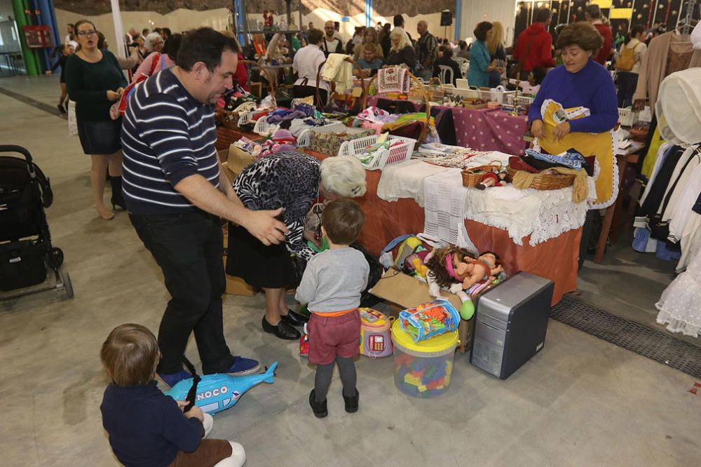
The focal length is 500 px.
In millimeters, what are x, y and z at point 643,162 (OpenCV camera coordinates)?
(2319, -564, 3984)

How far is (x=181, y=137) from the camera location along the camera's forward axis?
6.33ft

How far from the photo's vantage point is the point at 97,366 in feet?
9.32

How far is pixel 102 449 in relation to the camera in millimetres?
2266

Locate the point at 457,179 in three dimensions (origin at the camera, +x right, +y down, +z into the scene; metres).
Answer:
(0.66, -0.33, 3.11)

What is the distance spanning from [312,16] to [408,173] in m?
17.7

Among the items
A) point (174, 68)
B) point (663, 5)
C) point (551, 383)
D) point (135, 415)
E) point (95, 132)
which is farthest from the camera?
point (663, 5)

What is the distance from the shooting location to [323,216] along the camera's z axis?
86.8 inches

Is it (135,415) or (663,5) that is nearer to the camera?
(135,415)

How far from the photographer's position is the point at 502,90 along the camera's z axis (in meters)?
5.36

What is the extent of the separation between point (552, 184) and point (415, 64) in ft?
16.1

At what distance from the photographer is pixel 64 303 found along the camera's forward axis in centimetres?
352

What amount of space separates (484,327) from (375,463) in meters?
0.93

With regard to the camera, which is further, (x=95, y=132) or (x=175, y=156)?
(x=95, y=132)

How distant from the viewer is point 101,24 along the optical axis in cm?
1655

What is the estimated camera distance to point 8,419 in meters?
2.45

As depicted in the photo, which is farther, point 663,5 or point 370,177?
point 663,5

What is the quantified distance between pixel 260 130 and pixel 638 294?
332cm

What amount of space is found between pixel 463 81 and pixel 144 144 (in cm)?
466

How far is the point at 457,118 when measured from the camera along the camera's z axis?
5090 mm

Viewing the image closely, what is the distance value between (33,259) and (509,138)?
4.03 metres

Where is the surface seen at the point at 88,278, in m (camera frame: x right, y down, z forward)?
(-2.03, 0.34, 3.89)

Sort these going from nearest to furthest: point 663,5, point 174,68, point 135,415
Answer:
point 135,415 → point 174,68 → point 663,5
